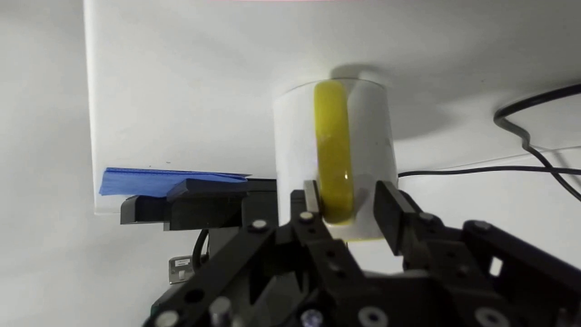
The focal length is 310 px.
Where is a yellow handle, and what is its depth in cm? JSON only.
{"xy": [332, 119], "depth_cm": 16.8}
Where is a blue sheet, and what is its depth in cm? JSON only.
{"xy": [148, 177], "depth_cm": 46.2}
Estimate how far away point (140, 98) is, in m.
0.20
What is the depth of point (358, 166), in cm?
18.5
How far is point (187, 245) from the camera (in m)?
1.20
